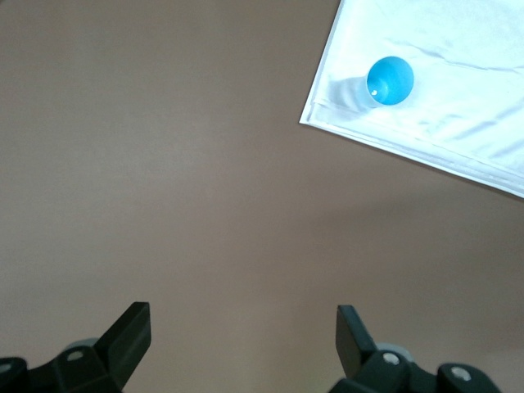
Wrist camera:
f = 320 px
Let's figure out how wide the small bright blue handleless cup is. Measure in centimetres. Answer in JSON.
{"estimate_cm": 7.3}
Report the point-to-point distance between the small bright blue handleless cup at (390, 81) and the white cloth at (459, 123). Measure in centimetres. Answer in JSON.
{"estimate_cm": 17.2}
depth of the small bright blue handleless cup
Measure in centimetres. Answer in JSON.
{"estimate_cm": 51.9}
